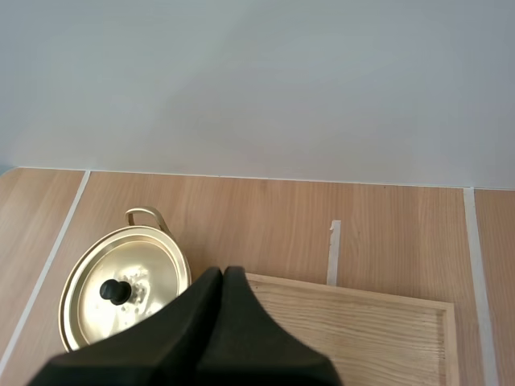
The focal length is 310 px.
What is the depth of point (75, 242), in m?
0.512
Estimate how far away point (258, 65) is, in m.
0.277
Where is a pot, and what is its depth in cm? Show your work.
Position in the image: (120, 285)
Edges: (59, 309), (175, 242)
Apparent size = √((175 - 59)² + (309 - 242)²) = 134 px
True size ≈ 16.7 cm
Depth = focal length · true size / apparent size = 310 · 16.7 / 134 = 38.6 cm
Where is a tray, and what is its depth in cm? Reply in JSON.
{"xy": [361, 330], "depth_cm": 35.3}
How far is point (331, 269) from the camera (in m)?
0.399
